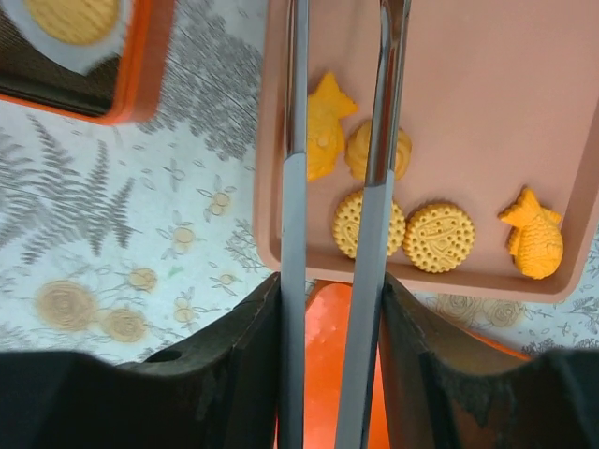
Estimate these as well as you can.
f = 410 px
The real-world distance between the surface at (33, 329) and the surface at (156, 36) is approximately 221 millimetres.
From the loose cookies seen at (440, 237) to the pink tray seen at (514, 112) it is 95 millimetres.
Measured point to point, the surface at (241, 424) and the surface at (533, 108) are 268 millimetres apart.
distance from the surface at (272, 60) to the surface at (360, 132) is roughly 66 millimetres
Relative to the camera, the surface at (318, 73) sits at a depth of 242 millimetres.
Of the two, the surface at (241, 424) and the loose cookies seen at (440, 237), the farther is the loose cookies seen at (440, 237).
